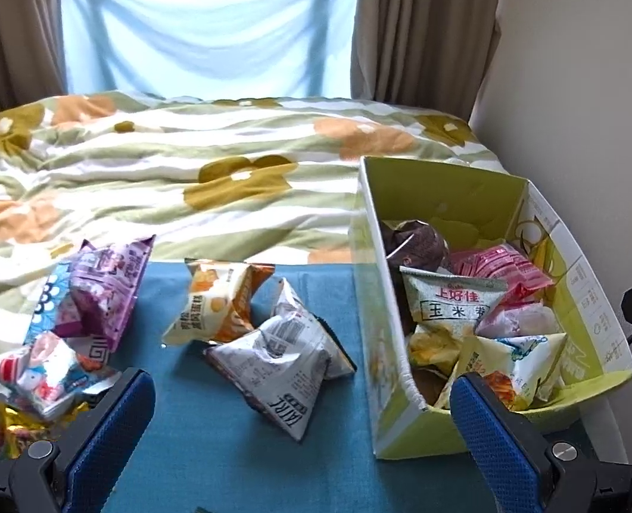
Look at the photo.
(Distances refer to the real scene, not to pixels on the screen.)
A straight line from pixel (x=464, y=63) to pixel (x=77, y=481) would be 1580mm long.
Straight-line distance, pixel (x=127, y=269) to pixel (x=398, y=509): 352mm.
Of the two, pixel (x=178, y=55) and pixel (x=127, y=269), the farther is pixel (x=178, y=55).
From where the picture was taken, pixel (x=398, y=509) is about 258mm away.
